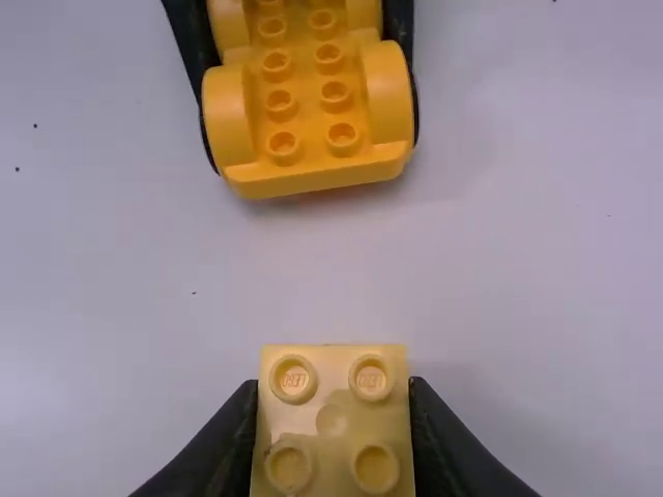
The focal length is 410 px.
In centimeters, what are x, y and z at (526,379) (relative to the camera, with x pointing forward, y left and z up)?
(10.2, -4.9, -3.2)

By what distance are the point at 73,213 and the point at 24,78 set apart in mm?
81

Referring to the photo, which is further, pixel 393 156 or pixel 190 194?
pixel 190 194

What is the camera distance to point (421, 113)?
5.53 inches

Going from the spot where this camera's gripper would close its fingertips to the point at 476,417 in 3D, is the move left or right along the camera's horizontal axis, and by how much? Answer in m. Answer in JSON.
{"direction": "right", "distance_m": 0.034}

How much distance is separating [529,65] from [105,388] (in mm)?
173

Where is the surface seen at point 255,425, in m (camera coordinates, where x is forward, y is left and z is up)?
(0.083, 0.016, -0.035)

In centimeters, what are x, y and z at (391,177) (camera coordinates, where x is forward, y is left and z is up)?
(11.9, -1.7, 2.2)

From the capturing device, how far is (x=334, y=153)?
113 millimetres

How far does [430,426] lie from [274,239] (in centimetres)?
7.4

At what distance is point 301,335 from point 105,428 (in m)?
0.058

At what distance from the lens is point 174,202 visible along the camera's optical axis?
0.445ft

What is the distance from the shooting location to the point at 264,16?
131mm

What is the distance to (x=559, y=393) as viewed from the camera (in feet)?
0.326

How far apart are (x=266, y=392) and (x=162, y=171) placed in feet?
0.304

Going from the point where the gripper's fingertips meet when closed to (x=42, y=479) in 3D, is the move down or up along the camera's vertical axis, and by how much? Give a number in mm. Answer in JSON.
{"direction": "down", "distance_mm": 23}

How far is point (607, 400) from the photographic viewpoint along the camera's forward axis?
0.098 m

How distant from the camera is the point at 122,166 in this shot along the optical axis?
14.5 centimetres

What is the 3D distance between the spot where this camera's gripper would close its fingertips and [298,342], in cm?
2.2

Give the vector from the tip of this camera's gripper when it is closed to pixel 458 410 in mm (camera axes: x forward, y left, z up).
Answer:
(5, -30, -4)

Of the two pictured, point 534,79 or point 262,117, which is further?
point 534,79

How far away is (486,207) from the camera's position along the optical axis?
123 mm

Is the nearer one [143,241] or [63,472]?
[63,472]

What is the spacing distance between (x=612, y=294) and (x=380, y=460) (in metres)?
0.077

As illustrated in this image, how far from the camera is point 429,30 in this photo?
0.157 m
